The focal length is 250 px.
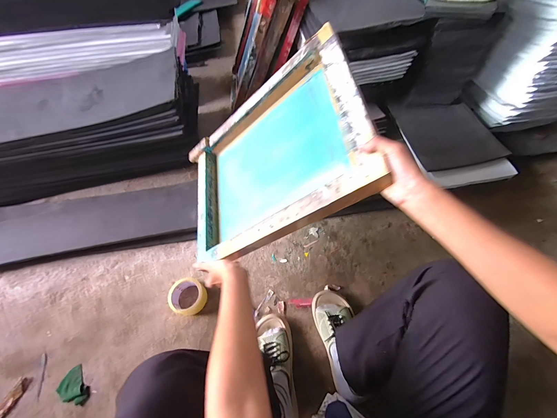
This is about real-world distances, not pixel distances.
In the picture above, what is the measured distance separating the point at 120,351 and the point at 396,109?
1149 mm

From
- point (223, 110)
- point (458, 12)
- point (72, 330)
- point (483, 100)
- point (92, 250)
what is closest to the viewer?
point (458, 12)

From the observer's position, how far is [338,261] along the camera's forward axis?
0.751 metres

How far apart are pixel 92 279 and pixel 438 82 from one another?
1261 mm

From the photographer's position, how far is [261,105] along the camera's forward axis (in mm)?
609

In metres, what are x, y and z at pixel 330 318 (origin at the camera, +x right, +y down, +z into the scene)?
(0.129, 0.271, 0.617)

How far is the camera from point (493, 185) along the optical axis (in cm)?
84.0

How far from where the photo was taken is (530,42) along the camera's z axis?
730 millimetres

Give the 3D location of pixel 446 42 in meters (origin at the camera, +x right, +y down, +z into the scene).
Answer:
(0.472, -0.468, 0.699)

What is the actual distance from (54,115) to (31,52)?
1.364 feet

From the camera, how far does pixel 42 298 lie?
756mm

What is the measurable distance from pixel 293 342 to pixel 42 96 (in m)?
1.072

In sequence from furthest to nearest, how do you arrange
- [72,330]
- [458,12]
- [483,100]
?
[483,100] > [72,330] > [458,12]

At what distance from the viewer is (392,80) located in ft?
2.699

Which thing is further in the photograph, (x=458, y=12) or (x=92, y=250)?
(x=92, y=250)

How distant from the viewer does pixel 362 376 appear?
19.01 inches

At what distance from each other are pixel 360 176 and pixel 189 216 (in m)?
0.617

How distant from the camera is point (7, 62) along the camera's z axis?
0.900 m

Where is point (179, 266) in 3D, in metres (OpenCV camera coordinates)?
(-0.311, 0.182, 0.783)

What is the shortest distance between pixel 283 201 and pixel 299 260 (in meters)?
0.305

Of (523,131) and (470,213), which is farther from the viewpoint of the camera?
(523,131)

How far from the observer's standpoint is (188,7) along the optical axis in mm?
1509
